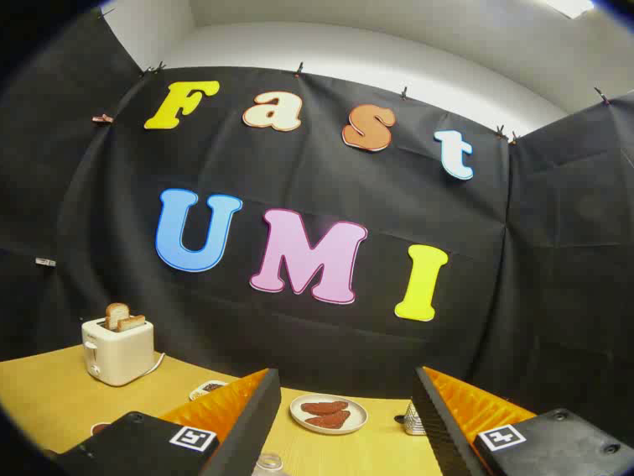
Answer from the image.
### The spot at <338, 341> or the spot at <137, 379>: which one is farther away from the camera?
The spot at <338, 341>.

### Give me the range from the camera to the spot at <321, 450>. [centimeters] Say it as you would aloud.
Thirty-eight centimetres.

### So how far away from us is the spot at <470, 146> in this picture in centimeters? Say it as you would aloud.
One hundred two centimetres.

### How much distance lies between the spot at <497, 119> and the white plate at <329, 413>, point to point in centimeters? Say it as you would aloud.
One hundred seventy-nine centimetres.

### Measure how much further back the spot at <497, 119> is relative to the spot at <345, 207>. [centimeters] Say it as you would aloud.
Thirty-one centimetres.

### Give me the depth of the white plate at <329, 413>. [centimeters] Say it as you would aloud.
Fifty-four centimetres.

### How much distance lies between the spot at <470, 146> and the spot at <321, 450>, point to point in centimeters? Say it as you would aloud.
One hundred thirty-two centimetres.

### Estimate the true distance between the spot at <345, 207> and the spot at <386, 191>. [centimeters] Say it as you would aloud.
Sixteen centimetres.

